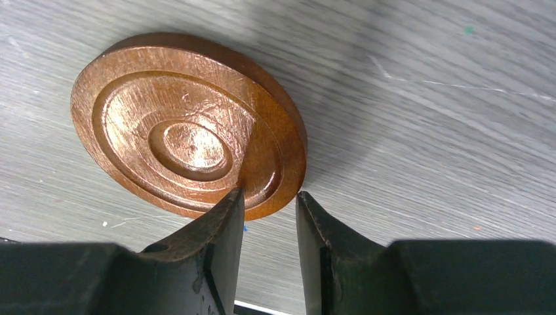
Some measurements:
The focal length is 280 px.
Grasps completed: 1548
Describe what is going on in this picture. A shiny brown oval object with concentric ridges lies on a scuffed grey surface. Two dark gripper fingers reach in from the bottom edge, close to the object's lower right side. A shadow falls across part of the object and the surface.
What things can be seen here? A glossy brown oval piece, a pair of dark gripper fingers and a worn grey surface are in view.
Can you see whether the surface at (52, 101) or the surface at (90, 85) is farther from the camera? surface at (52, 101)
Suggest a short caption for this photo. Gripper beside a brown oval object
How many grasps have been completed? 1548 grasps
